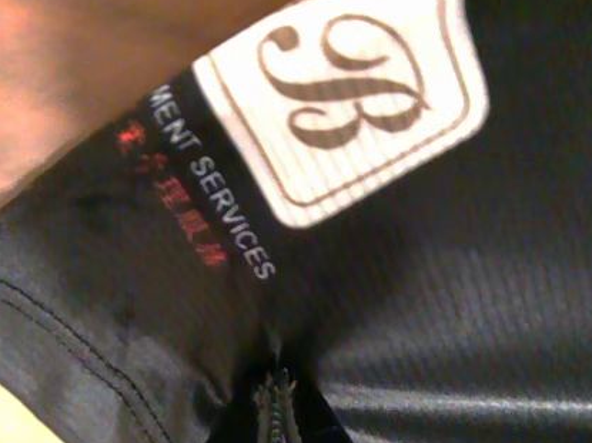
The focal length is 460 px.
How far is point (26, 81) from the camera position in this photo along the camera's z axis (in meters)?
0.07

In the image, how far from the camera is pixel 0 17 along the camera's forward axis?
2.58 inches

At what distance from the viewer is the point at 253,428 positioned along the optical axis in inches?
2.66

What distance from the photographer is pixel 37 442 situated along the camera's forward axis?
100mm

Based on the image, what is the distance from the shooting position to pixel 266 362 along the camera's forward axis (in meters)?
0.10

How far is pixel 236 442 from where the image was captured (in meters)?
0.06

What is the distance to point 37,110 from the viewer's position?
2.79 inches

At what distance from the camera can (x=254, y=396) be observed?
0.255 feet

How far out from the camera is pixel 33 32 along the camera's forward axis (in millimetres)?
66
